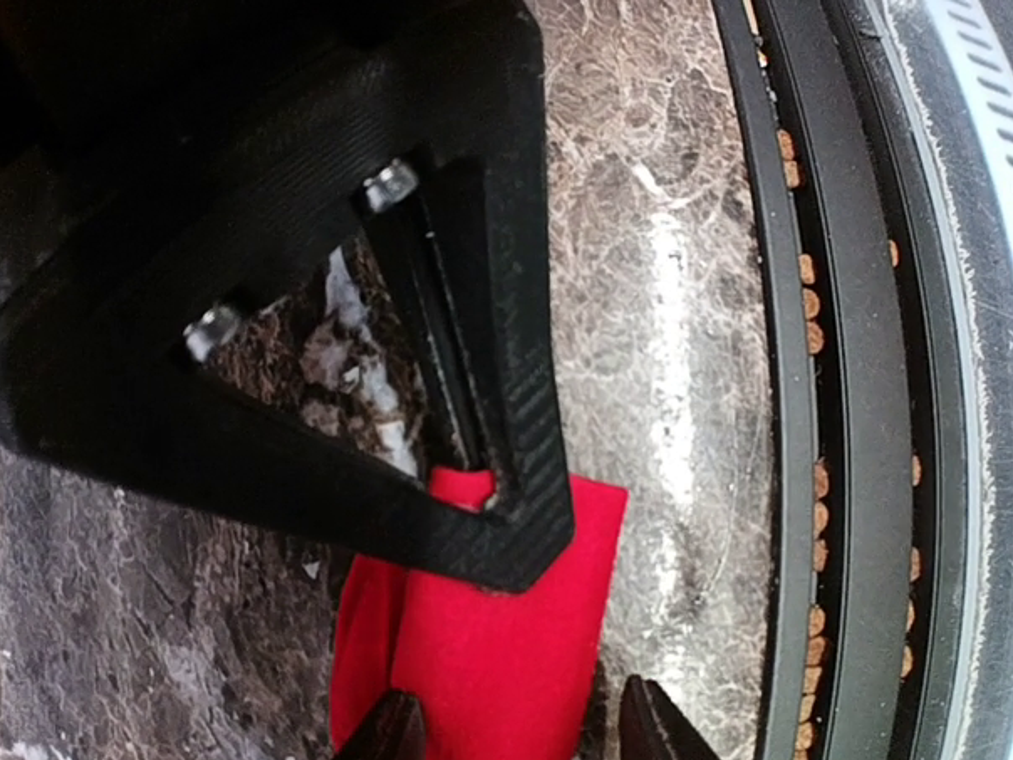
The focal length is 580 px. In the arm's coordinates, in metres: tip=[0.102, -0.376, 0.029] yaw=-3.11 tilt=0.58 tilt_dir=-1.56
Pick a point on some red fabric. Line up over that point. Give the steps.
Red fabric: pixel (498, 666)
Spot straight below the gripper: (521, 705)
Error right in the image ≈ -0.004 m
Error up in the image ≈ 0.008 m
Image right, in the arm's axes = (cos(yaw), sin(yaw)) = (cos(-3.11), sin(-3.11)) = (-1.000, -0.032)
Image up, in the arm's axes = (-sin(yaw), cos(yaw)) = (0.032, -1.000)
Move = error right × image right + error up × image up = -0.004 × (-1.000, -0.032) + 0.008 × (0.032, -1.000) = (0.004, -0.008) m
Target = tip + move = (0.102, -0.376) + (0.004, -0.008) = (0.106, -0.384) m
Length of the move = √(0.004² + (-0.008)²) = 0.009 m
Already lined up (within 0.02 m)? 0.009 < 0.02, so yes
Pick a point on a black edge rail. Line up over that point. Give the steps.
Black edge rail: pixel (775, 213)
Spot straight below the gripper: (521, 705)
Error right in the image ≈ 0.063 m
Error up in the image ≈ 0.101 m
Image right, in the arm's axes = (cos(yaw), sin(yaw)) = (cos(-3.11), sin(-3.11)) = (-1.000, -0.032)
Image up, in the arm's axes = (-sin(yaw), cos(yaw)) = (0.032, -1.000)
Move = error right × image right + error up × image up = 0.063 × (-1.000, -0.032) + 0.101 × (0.032, -1.000) = (-0.060, -0.103) m
Target = tip + move = (0.102, -0.376) + (-0.060, -0.103) = (0.042, -0.479) m
Length of the move = √((-0.060)² + (-0.103)²) = 0.119 m
Already lined up (within 0.02 m)? 0.119 ≥ 0.02, so no
